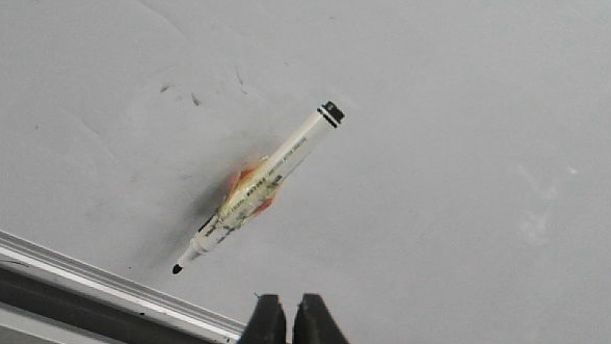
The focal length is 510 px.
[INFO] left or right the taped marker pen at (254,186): Left
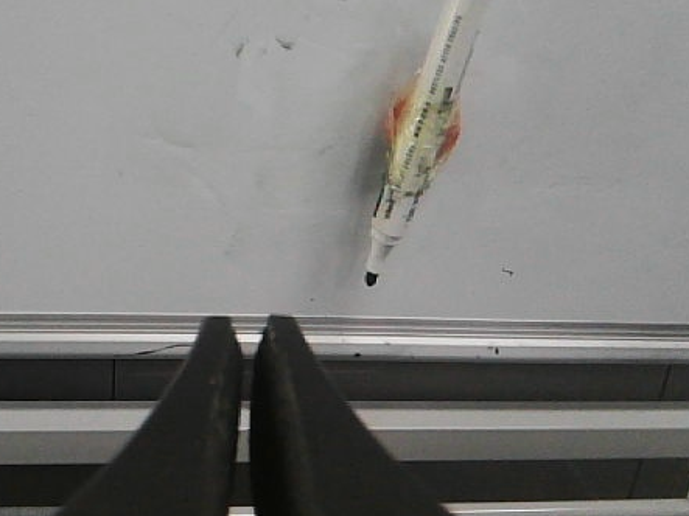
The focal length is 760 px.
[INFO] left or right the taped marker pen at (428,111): Right
